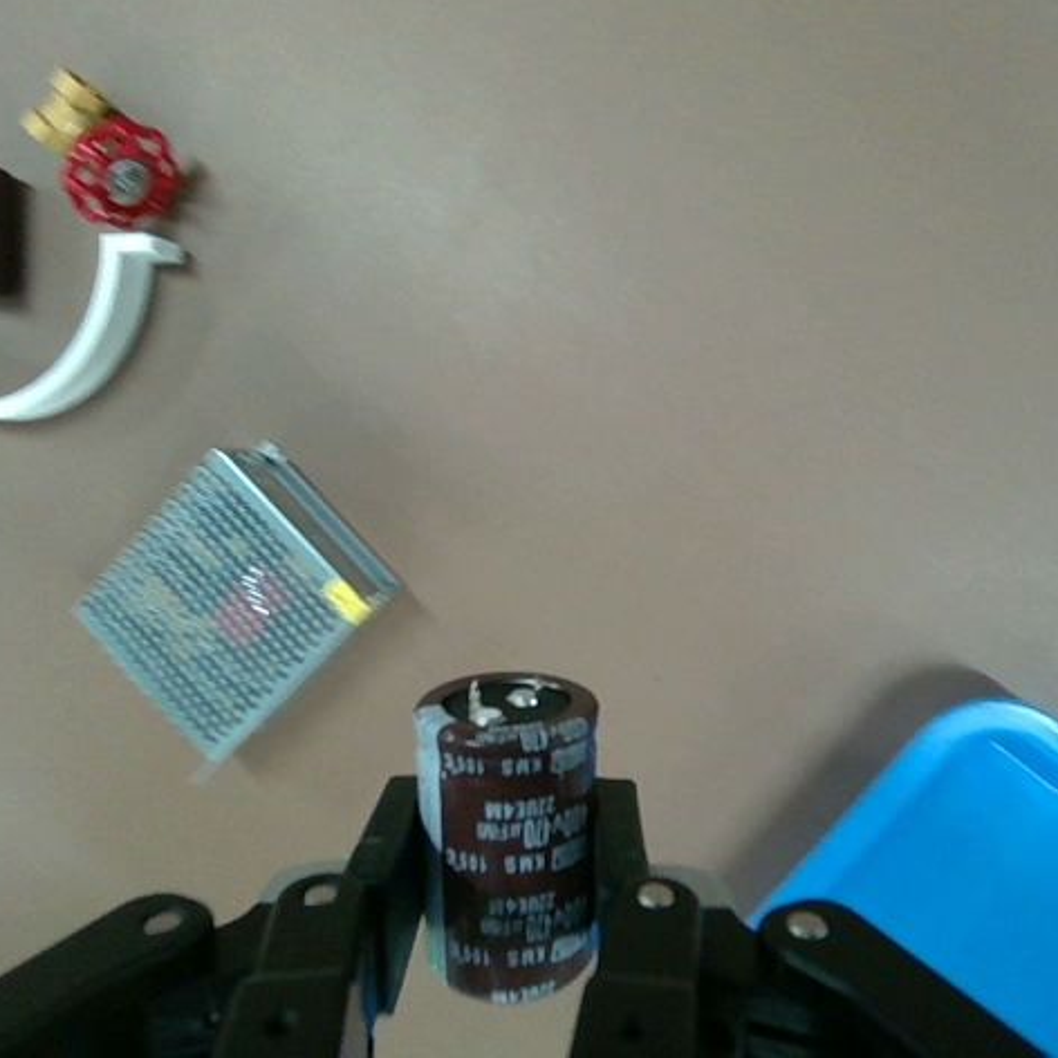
Someone ordered these by distance from the lens, farthest first: the dark cylindrical capacitor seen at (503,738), then the white curved bracket. Is that correct or wrong?
wrong
Suppose the image is rotated so its right edge becomes the top edge. Would the white curved bracket be below or above the dark cylindrical capacitor?
below
If I'm looking into the lens and want the white curved bracket moved next to the dark cylindrical capacitor, do I move it to my left or right?
left
Turn the image a quarter turn anticlockwise: which of the white curved bracket or the dark cylindrical capacitor is then nearer the right-hand edge?
the dark cylindrical capacitor
With two side-by-side cameras at this spot, which would have the bigger pixel offset between views: the dark cylindrical capacitor or the white curved bracket?
the dark cylindrical capacitor
